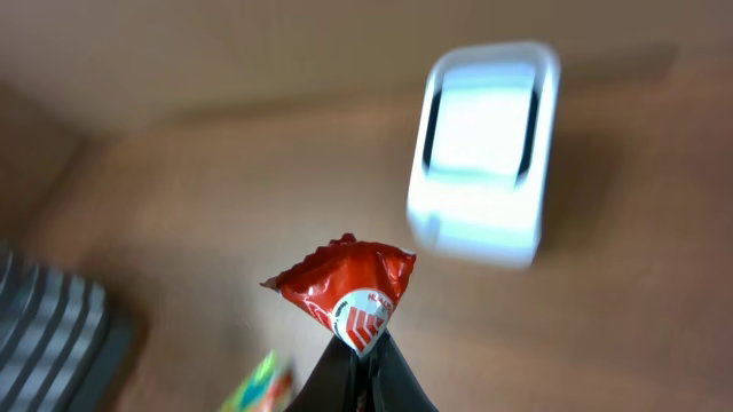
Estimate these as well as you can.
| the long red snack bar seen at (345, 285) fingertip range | 0.024 metres |
